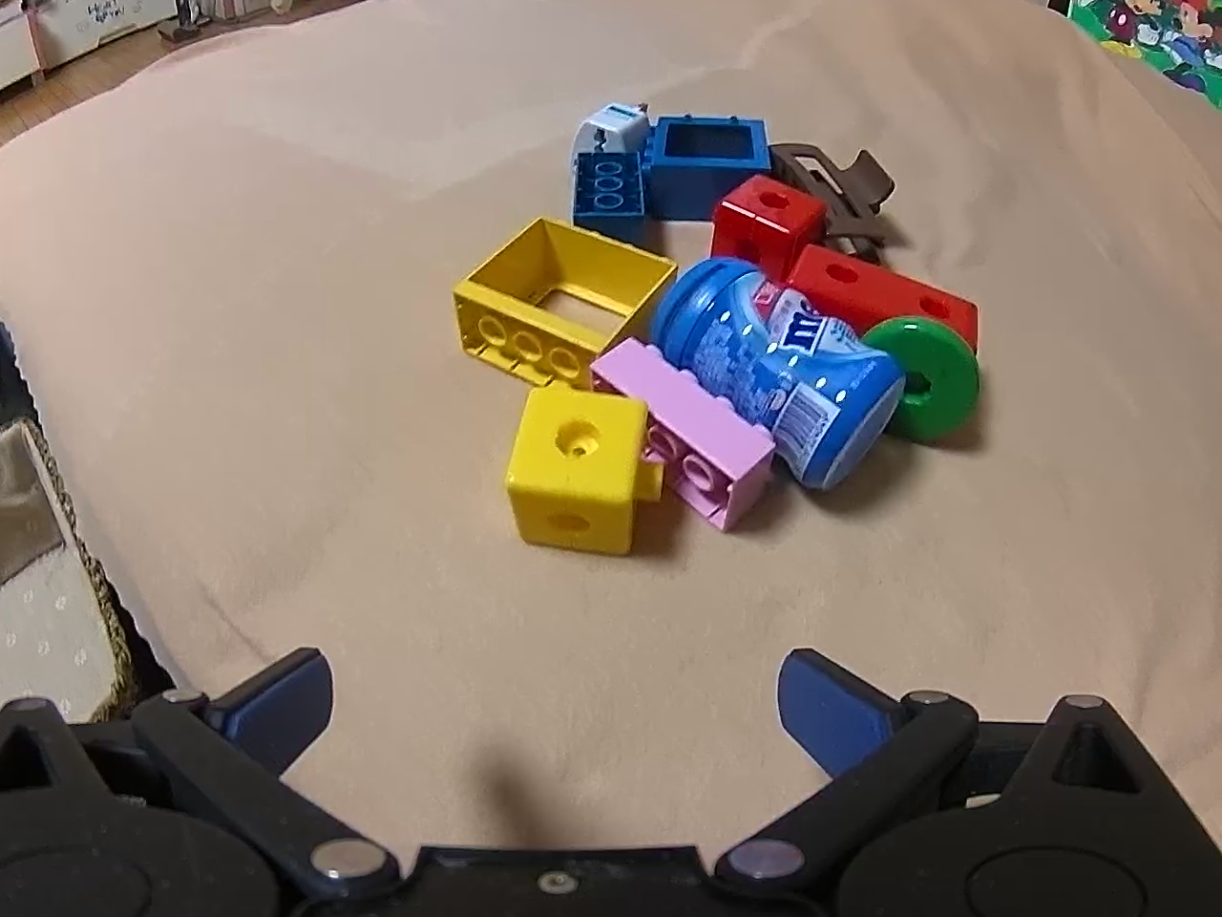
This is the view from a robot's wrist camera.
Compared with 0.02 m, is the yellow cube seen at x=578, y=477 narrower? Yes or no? No
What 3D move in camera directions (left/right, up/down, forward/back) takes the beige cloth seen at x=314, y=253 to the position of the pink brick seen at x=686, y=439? Right by 0.160 m, down by 0.101 m, back by 0.117 m
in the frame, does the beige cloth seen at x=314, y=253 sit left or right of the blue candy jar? Left
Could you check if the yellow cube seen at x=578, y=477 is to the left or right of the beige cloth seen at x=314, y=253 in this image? Right
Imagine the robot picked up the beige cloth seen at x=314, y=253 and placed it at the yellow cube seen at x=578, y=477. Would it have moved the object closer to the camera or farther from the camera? Closer
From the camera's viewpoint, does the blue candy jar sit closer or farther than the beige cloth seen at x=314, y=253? Closer
